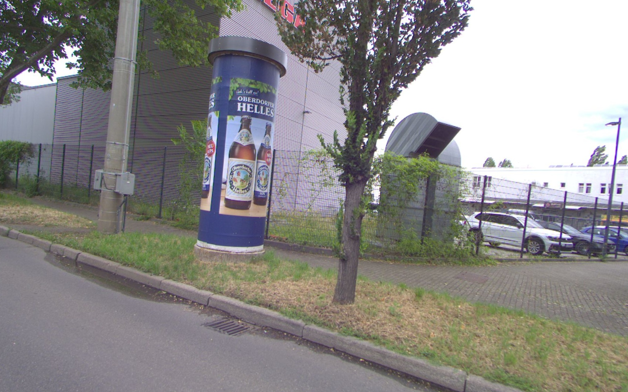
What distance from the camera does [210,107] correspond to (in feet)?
24.1

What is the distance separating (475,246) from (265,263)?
22.7ft

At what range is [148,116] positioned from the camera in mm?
18593

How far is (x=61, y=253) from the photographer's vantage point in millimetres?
7489

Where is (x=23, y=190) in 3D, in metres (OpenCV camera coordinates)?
(-15.48, -0.26, 19.46)

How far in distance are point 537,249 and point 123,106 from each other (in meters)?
16.0

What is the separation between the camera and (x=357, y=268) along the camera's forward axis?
16.1 ft

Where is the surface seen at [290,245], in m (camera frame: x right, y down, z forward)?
(-0.66, 1.34, 10.16)

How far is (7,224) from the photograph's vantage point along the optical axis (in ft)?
32.4

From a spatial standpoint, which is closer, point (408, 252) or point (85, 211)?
point (408, 252)

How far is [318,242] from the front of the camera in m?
10.8

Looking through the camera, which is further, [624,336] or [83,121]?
[83,121]

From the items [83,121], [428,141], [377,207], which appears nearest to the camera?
[377,207]

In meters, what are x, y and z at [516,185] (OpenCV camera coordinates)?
(36.69, -1.71, 66.90)

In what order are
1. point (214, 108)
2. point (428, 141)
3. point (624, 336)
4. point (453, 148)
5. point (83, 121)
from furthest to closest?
point (83, 121) > point (453, 148) > point (428, 141) > point (214, 108) > point (624, 336)

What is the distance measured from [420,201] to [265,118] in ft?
21.5

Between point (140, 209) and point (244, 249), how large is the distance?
876 cm

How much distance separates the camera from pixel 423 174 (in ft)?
33.0

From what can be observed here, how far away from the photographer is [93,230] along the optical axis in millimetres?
8864

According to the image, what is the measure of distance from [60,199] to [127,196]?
36.3 feet

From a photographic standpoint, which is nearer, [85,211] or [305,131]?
[85,211]

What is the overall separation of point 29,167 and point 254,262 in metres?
18.2

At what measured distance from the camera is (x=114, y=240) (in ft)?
26.1
